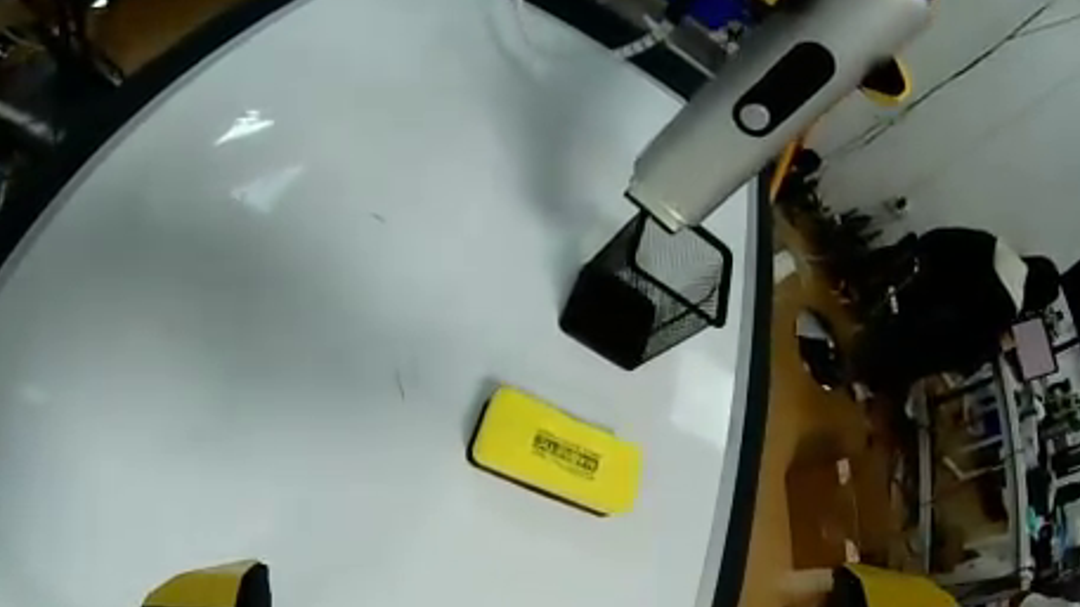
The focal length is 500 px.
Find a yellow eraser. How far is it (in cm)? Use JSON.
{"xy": [530, 442], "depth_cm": 29.7}
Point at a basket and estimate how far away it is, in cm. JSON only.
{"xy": [651, 289], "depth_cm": 31.0}
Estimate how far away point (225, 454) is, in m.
0.235
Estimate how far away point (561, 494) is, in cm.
29.4
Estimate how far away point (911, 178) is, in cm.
207.3
